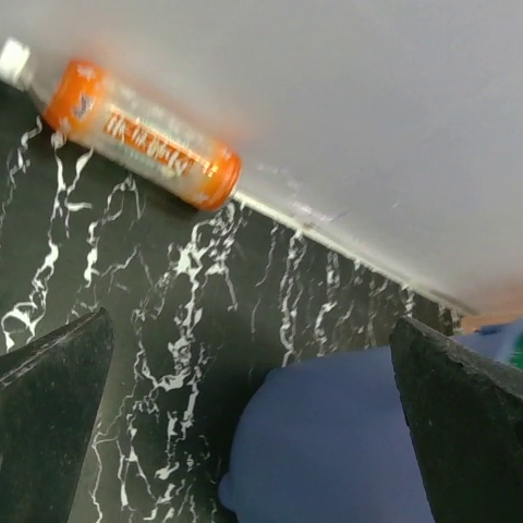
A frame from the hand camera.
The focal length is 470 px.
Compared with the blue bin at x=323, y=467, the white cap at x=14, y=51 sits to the left in the photo.
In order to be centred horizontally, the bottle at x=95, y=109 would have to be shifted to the right.
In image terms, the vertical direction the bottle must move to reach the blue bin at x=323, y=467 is down.
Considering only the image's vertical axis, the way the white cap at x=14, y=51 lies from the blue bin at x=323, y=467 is up.
